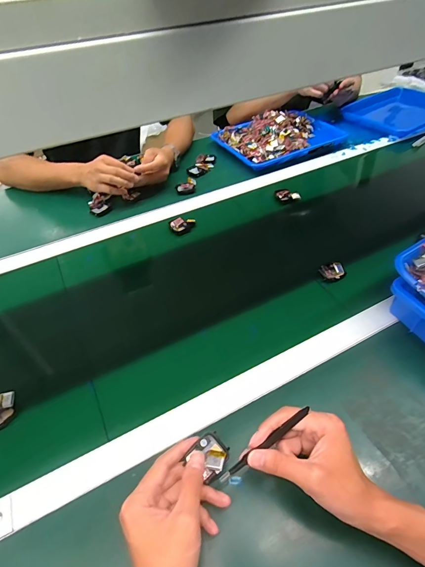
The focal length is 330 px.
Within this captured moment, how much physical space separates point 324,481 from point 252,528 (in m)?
0.114

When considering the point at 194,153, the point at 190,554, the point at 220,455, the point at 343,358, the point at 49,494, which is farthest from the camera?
the point at 194,153

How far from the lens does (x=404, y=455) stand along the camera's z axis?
0.390 m

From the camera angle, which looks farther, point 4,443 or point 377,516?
point 4,443

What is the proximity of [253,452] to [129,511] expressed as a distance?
0.129m

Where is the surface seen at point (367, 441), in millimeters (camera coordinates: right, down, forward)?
(192, 194, 401)

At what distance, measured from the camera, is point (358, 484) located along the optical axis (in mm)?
305

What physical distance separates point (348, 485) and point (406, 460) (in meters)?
0.137

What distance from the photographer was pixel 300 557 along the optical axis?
1.114 ft

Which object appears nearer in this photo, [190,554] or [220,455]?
[190,554]

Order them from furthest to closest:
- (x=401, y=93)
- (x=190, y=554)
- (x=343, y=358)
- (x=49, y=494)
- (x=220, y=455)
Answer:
1. (x=401, y=93)
2. (x=343, y=358)
3. (x=49, y=494)
4. (x=220, y=455)
5. (x=190, y=554)

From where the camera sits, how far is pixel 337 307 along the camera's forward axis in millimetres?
541

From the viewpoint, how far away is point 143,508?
1.002ft

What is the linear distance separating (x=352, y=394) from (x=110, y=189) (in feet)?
2.025

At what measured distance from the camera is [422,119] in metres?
1.148

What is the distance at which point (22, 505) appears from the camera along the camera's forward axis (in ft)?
1.223

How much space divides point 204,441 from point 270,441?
7.6cm

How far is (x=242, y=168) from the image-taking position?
837 mm

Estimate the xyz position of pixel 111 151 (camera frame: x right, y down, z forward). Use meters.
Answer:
(-0.291, -0.380, 0.936)

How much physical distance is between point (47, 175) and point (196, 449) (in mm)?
721

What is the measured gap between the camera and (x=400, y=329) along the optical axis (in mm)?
513

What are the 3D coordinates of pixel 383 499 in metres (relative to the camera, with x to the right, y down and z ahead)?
(0.160, 0.203, 0.305)

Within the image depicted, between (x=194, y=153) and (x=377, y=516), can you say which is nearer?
(x=377, y=516)
